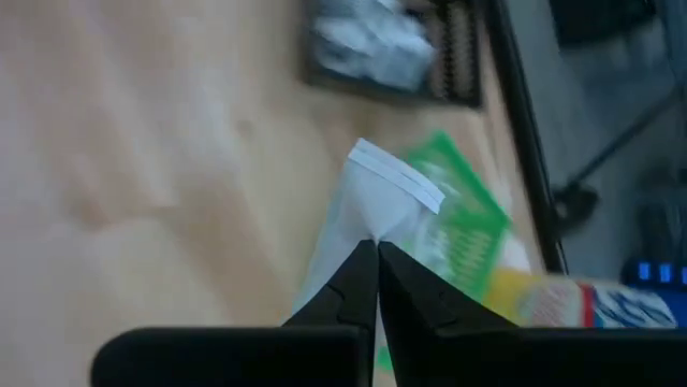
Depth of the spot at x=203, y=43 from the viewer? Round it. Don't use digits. twenty-one centimetres
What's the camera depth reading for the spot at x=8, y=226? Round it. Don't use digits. sixteen centimetres
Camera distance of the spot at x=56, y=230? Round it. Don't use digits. seventeen centimetres
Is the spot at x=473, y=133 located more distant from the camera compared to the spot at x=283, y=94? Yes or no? yes
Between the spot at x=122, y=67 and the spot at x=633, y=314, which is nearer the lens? the spot at x=122, y=67
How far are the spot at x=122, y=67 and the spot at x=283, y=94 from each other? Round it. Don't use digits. nine centimetres
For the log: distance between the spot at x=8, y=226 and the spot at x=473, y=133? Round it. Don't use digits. thirty-five centimetres
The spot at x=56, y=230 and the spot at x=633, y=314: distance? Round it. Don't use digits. thirty-six centimetres
